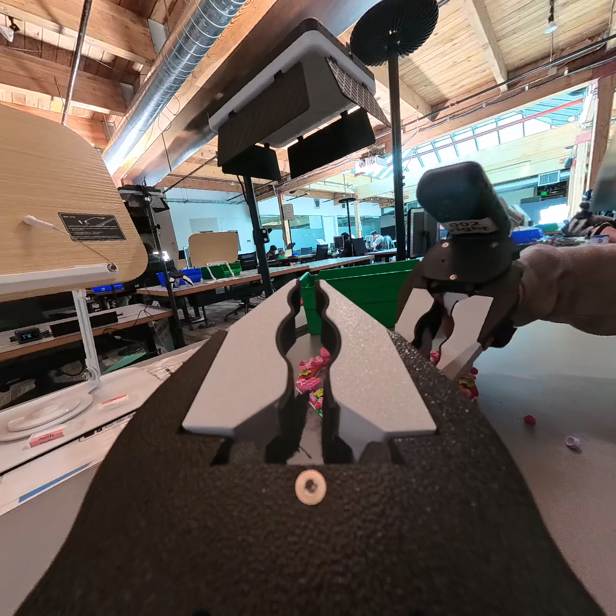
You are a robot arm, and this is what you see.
How much more distant from the viewpoint is the spot at 137,314 than the spot at 365,608?
(A) 390.5in
(B) 59.3in
(C) 208.3in
(D) 111.2in
Answer: (B) 59.3in
Is the spot at 27,513 at less than 5in from the camera?
(A) Yes
(B) No
Answer: (B) No
I'd like to know how much farther the spot at 15,360 is than the spot at 464,170 from where the camera is.
(A) 19.8in
(B) 39.3in
(C) 10.0in
(D) 78.0in
Answer: (B) 39.3in
